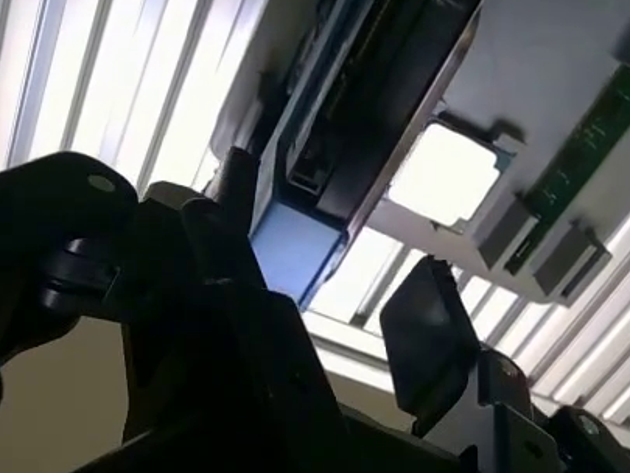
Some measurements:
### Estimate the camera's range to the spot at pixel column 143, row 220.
around 10.2 cm

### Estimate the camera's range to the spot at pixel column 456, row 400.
around 11.3 cm

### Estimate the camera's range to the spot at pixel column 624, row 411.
around 38.7 cm

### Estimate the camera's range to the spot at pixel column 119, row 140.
around 30.0 cm

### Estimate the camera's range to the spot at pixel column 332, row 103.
around 13.7 cm

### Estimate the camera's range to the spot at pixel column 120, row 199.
around 9.9 cm

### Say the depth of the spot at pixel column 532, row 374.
around 37.3 cm

